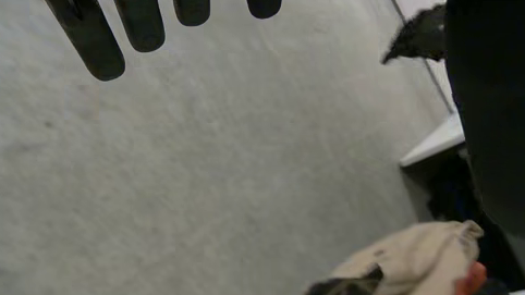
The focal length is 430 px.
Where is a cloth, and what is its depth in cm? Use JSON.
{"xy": [407, 270], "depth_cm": 53.0}
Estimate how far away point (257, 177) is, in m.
1.06
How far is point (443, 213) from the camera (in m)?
1.75
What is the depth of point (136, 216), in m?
0.77
